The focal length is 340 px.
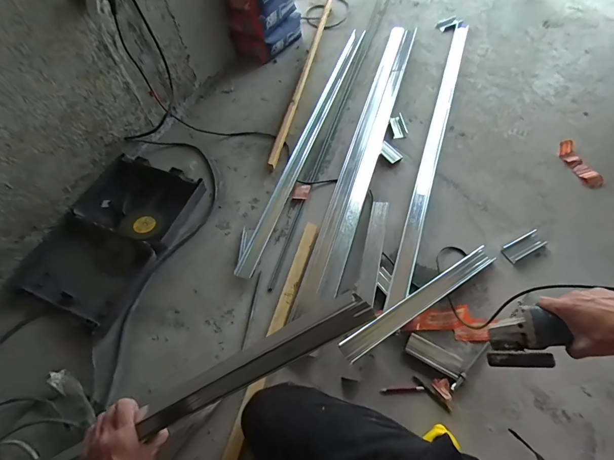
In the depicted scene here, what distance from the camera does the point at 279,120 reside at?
1.18 m

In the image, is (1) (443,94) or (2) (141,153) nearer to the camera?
(2) (141,153)

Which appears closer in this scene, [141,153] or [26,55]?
[26,55]

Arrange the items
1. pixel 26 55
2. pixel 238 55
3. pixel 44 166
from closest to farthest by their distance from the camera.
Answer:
pixel 26 55, pixel 44 166, pixel 238 55

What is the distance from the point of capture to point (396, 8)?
4.909ft

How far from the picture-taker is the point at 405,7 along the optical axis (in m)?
1.50

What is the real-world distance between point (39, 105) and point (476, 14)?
1.63m

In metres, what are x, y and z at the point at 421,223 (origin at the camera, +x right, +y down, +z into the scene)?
(0.327, -0.018, 0.966)

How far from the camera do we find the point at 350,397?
756 millimetres

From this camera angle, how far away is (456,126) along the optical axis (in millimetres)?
1161

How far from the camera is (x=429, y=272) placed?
88.9 centimetres

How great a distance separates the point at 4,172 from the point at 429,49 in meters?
1.48

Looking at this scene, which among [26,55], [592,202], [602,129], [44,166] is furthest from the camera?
[602,129]

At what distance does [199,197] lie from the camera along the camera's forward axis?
1.01 metres

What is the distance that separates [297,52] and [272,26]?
0.15 metres

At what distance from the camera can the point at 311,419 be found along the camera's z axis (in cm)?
57.1

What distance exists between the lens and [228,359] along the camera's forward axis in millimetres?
791

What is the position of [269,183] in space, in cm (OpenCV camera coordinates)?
(-12.0, -14.7, 107.1)

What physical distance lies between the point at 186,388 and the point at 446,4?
179.2 centimetres

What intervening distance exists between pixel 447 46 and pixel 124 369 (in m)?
1.57

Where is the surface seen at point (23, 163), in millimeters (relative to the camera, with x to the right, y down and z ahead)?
(-705, -164, 836)

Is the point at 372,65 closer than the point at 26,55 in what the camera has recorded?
No

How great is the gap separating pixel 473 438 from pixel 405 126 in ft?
2.99
